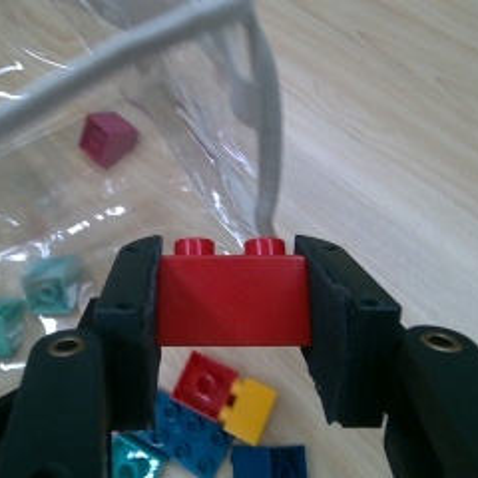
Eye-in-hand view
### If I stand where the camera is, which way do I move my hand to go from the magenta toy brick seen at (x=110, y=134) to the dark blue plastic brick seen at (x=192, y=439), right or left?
right

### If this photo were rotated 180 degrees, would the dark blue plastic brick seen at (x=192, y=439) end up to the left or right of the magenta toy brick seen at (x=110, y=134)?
left

